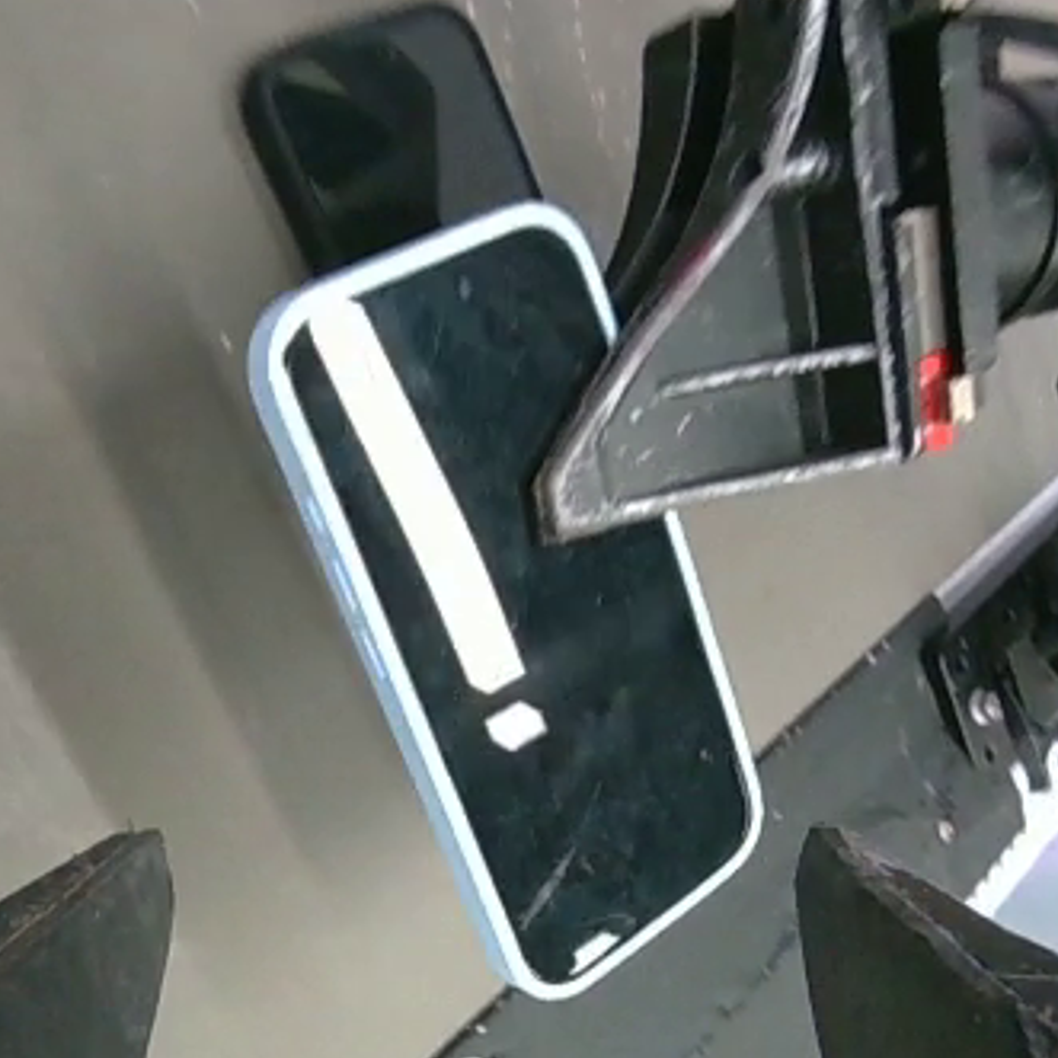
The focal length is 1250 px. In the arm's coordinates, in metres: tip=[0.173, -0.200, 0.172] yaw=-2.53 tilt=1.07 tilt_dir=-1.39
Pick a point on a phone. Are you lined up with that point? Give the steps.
Phone: pixel (551, 676)
Spot straight below the gripper: (48, 817)
Offset right in the image ≈ 0.071 m
Offset up in the image ≈ 0.030 m
Image right, in the arm's axes = (cos(yaw), sin(yaw)) = (cos(-2.53), sin(-2.53)) = (-0.819, -0.574)
Image up, in the arm's axes = (-sin(yaw), cos(yaw)) = (0.574, -0.819)
Move = offset right × image right + offset up × image up = 0.071 × (-0.819, -0.574) + 0.030 × (0.574, -0.819) = (-0.041, -0.065) m
Target = tip + move = (0.173, -0.200) + (-0.041, -0.065) = (0.132, -0.265) m
Length of the move = √((-0.041)² + (-0.065)²) = 0.077 m
Lined up (within 0.02 m)? 0.077 ≥ 0.02, so no
